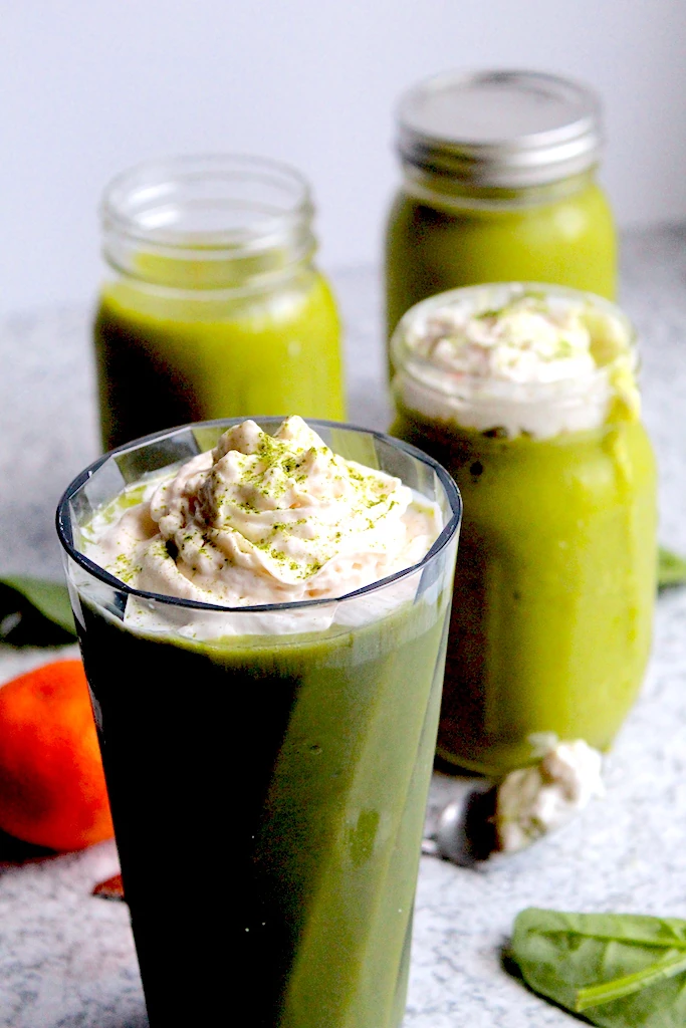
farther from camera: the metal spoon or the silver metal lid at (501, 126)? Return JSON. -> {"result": "silver metal lid"}
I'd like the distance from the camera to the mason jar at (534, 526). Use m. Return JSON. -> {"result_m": 0.577}
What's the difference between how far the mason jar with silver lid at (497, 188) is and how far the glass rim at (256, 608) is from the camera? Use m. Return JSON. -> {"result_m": 0.245}
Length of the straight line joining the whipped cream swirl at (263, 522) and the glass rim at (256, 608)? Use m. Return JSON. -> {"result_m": 0.032}
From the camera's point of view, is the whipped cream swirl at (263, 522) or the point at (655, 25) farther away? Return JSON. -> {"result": "point at (655, 25)"}
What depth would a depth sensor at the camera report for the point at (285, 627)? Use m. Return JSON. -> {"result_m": 0.453}
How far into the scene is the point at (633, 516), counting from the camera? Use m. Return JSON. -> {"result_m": 0.590}
